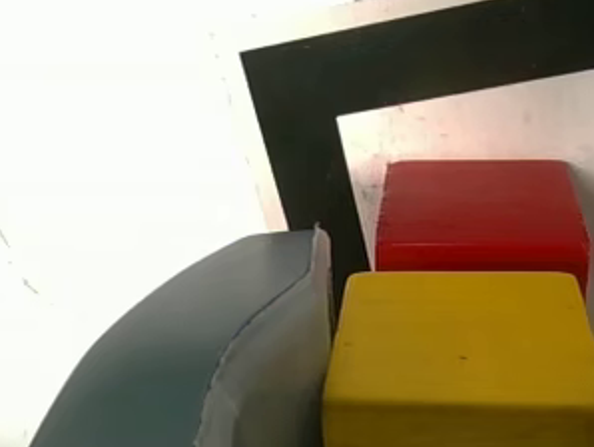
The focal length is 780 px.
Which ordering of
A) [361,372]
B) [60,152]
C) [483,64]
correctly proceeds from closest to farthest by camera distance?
[361,372], [483,64], [60,152]

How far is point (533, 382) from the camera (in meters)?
0.106

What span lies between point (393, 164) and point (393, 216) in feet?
0.095

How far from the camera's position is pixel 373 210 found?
0.623ft

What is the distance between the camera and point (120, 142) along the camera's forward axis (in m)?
0.193

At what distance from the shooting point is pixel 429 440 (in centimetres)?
10.6

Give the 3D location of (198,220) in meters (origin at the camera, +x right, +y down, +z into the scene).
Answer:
(-0.025, 0.000, 0.199)

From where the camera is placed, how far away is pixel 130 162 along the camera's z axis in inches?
7.70

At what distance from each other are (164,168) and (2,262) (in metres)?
0.058

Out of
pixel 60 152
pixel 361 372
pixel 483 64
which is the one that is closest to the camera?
pixel 361 372

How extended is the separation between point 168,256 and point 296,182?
4.1cm

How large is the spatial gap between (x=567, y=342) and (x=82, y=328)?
0.149 m

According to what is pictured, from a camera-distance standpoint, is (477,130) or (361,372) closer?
(361,372)

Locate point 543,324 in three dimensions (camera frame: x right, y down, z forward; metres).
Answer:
(0.038, 0.015, 0.117)

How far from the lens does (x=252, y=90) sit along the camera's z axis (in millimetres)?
182

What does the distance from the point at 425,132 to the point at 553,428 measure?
0.091 metres

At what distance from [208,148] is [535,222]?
8.1 cm

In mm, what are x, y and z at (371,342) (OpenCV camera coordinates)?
(11, 18, 117)

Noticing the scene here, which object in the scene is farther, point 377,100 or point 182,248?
point 182,248

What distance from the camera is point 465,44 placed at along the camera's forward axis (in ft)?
0.555

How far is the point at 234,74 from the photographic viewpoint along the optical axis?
0.181 metres

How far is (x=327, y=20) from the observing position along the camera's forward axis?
0.172 m

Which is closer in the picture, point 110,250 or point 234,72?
point 234,72
